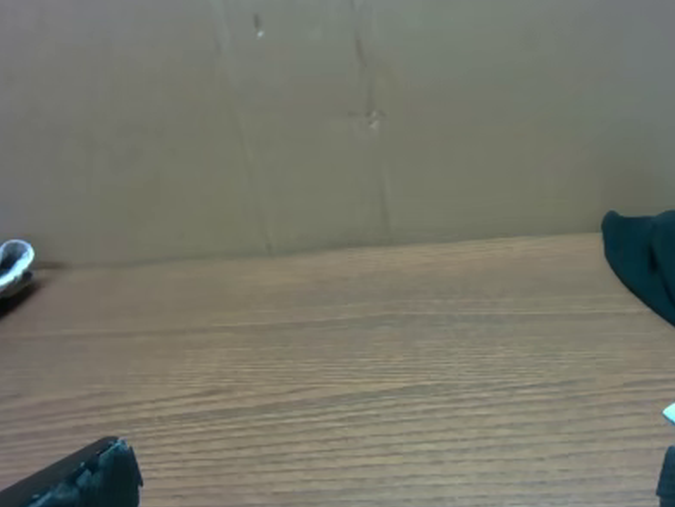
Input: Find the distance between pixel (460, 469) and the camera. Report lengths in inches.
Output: 12.8 in.
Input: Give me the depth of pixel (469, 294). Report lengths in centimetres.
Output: 51.7 cm.
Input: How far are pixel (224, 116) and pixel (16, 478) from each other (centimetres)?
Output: 39.3 cm.
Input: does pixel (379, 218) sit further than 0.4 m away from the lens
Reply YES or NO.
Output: YES.
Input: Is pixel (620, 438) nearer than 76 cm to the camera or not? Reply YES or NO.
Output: YES.
